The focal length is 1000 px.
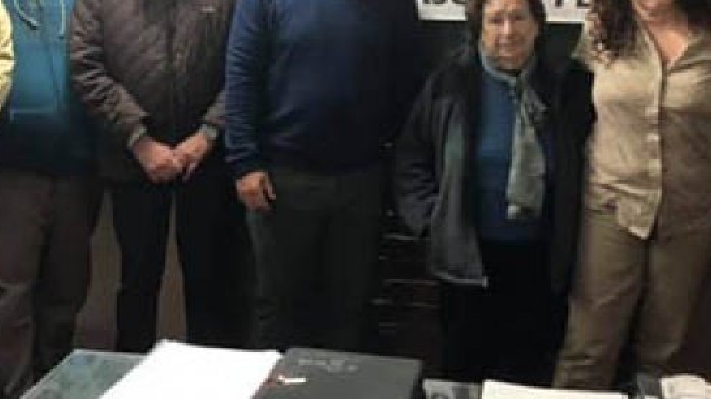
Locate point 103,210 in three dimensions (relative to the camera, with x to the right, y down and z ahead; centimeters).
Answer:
(-85, 4, 331)

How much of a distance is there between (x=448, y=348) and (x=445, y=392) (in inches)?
41.4

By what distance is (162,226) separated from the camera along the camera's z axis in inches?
114

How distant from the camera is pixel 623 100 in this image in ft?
7.75

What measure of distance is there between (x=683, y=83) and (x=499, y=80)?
1.39ft

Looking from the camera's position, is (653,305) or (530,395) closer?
(530,395)

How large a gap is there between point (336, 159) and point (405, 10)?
45 centimetres

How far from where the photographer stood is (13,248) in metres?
2.82

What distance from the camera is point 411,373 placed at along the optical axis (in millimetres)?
1550

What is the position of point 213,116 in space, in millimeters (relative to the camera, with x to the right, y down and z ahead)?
(-397, -232, 2759)

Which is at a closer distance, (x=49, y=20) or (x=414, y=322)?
(x=49, y=20)

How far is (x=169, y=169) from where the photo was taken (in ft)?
8.89

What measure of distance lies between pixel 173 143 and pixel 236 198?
28 cm

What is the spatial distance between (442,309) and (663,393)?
119 centimetres

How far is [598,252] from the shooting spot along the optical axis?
2.44 m

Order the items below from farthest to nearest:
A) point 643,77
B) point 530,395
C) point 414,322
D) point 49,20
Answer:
point 414,322, point 49,20, point 643,77, point 530,395

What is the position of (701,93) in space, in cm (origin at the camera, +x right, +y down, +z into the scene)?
(79, -24, 234)

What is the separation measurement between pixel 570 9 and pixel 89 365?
1845 mm

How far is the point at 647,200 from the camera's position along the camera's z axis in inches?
93.0

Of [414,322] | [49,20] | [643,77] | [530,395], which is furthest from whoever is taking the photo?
[414,322]

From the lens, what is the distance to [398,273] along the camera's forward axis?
325cm

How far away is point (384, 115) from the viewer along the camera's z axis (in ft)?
8.87

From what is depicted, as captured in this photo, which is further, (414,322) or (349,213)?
(414,322)
